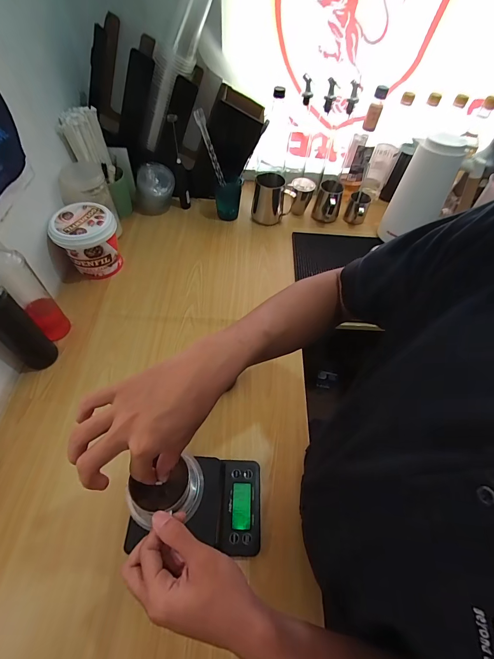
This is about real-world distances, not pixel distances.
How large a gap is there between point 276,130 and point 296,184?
0.542ft

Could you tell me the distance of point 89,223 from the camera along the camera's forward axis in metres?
0.66

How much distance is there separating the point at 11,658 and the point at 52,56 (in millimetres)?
1030

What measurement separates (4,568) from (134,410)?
381 millimetres

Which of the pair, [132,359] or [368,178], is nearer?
[132,359]

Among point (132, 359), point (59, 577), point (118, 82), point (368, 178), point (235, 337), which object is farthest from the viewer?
point (368, 178)

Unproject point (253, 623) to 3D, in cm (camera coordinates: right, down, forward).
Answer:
(0.6, 25.2, 26.7)

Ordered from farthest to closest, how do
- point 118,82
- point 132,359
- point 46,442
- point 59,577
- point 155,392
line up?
point 118,82 → point 132,359 → point 46,442 → point 59,577 → point 155,392

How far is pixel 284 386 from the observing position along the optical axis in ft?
2.01

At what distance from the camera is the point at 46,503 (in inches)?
18.79

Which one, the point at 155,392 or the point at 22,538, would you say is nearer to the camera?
the point at 155,392

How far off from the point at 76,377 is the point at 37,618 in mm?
357

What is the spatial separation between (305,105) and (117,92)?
475mm

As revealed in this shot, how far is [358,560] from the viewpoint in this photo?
27.7cm

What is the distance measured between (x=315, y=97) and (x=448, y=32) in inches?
12.26

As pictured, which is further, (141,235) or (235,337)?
(141,235)

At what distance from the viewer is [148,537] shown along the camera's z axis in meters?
0.31

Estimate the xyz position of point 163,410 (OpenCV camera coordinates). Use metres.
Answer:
(-0.071, 0.069, 0.265)

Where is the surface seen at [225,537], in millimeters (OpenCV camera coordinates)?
(-32, 306, 457)

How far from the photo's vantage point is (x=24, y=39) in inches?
23.75

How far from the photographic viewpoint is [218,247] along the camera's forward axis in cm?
81.1

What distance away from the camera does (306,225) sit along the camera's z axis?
34.59 inches

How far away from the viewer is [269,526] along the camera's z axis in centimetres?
48.2
